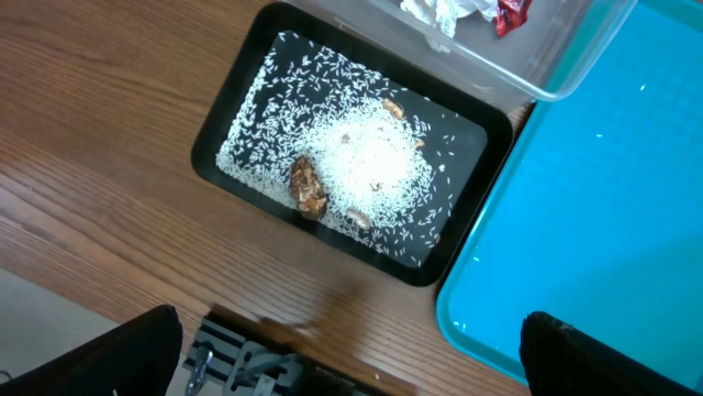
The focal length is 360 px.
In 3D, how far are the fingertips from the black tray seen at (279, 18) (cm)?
The separation between the fingertips and the black tray seen at (279, 18) measures 34.3 cm.

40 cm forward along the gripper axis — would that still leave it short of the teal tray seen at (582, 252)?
no

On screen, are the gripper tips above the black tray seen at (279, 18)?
No.

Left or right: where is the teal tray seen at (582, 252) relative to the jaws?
To reach the teal tray seen at (582, 252), the hand has to go right.

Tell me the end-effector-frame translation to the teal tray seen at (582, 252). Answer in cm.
Measured from the fingertips in the tool frame, the teal tray seen at (582, 252) lies 24.1 cm to the right, 14.1 cm down and 23.8 cm forward.

